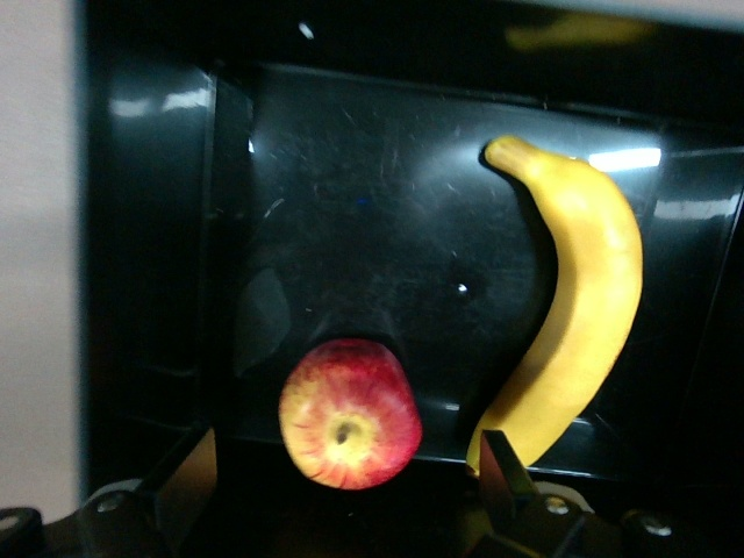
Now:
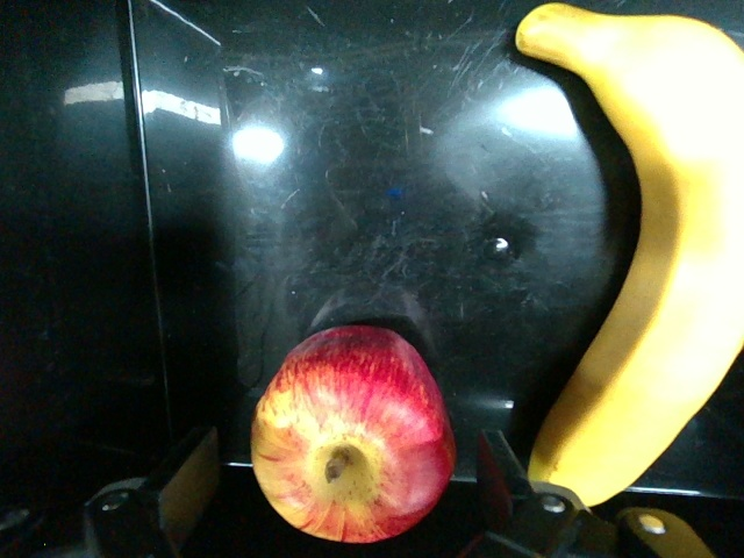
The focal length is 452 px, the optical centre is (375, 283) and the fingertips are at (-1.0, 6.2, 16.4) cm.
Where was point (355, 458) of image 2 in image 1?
[356, 430]
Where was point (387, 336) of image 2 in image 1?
[380, 348]
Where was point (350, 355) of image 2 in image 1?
[358, 359]
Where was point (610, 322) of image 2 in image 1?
[534, 348]
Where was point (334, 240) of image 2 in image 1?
[343, 274]
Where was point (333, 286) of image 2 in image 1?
[337, 308]
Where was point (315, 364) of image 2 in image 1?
[335, 364]
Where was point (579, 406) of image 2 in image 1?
[509, 405]
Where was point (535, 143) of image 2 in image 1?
[492, 223]
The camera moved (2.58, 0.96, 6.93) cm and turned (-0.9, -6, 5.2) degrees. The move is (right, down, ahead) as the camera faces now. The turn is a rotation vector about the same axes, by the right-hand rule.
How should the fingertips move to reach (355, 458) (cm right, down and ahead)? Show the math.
In image 1: (356, 430)
Lens distortion: small
With the camera's turn undone = (356, 430) rotated by (0.9, 6, -5.2) degrees = (416, 422)
Shift in x = 416 - 355 = 61 px
Pixels from centre = 416 - 375 = 41 px
Depth = (focal length * move right - pixels from centre * move ahead) / shift = (452 * 2.58 - 41 * 6.93) / 61 = (1166.16 - 284.13) / 61 = 882.03 / 61 = 14.5 cm
Right of the camera = (x - centre x) * depth / focal length = (355 - 375) * 14.5 / 452 = -0.6 cm
Down from the camera = (y - centre y) * depth / focal length = (458 - 283) * 14.5 / 452 = 5.6 cm
Offset = (right, down, depth) - fingertips = (-0.6, 5.6, 14.5) - (-1.0, 6.2, 16.4) = (0.4, -0.6, -1.9) cm
Between the fingers? yes
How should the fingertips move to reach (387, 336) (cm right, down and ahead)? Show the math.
In image 1: (380, 348)
Lens distortion: small
With the camera's turn undone = (380, 348) rotated by (0.9, 6, -5.2) degrees = (433, 338)
Shift in x = 433 - 387 = 46 px
Pixels from centre = 433 - 375 = 58 px
Depth = (focal length * move right - pixels from centre * move ahead) / shift = (452 * 2.58 - 58 * 6.93) / 46 = (1166.16 - 401.94) / 46 = 764.22 / 46 = 16.6 cm
Right of the camera = (x - centre x) * depth / focal length = (387 - 375) * 16.6 / 452 = 0.4 cm
Down from the camera = (y - centre y) * depth / focal length = (336 - 283) * 16.6 / 452 = 1.9 cm
Offset = (right, down, depth) - fingertips = (0.4, 1.9, 16.6) - (-1.0, 6.2, 16.4) = (1.4, -4.3, 0.2) cm
Between the fingers? no
